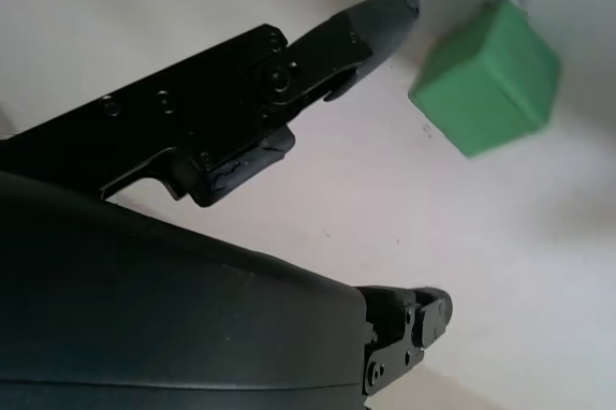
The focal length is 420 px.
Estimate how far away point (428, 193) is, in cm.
33.9
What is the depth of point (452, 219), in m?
0.350
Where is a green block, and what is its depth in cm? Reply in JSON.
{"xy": [488, 79], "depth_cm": 18.5}
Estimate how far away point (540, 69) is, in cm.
19.9
